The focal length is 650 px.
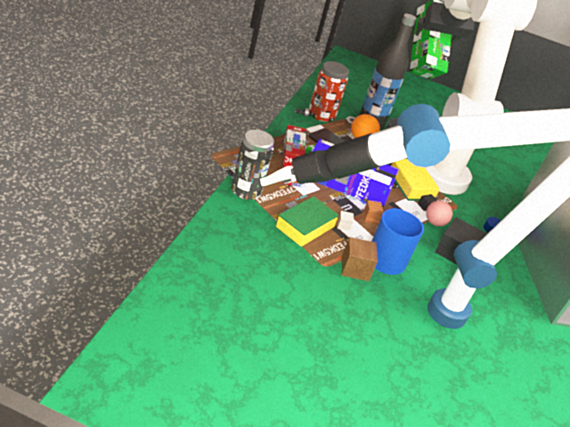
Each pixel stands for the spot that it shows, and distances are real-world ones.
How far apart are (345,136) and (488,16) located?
0.446 m

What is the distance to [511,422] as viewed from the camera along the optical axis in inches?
42.23

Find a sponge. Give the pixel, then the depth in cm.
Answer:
[414, 181], 149.6 cm

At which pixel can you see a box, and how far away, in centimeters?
(429,50), 179.0 centimeters

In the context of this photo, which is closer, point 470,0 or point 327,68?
point 470,0

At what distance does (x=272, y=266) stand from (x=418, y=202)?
44.8cm

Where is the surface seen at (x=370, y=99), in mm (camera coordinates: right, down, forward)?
(220, -297, 1678)

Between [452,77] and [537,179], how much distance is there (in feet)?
2.202

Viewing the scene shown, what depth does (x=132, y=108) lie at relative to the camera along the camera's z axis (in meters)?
2.750

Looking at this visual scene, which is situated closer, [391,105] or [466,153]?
[466,153]

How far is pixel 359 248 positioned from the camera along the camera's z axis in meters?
1.238

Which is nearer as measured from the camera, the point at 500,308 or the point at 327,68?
the point at 500,308

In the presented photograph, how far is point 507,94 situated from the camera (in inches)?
77.82

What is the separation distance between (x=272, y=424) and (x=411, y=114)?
49.7 centimetres

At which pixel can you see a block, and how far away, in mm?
[372,212], 1378 mm

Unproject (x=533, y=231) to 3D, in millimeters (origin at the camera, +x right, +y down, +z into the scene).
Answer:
(541, 40, 1407)

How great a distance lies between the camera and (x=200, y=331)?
107.0 centimetres

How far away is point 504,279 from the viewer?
53.38 inches

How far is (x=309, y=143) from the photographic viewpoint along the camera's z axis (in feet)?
5.209

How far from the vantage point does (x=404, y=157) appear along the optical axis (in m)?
0.871
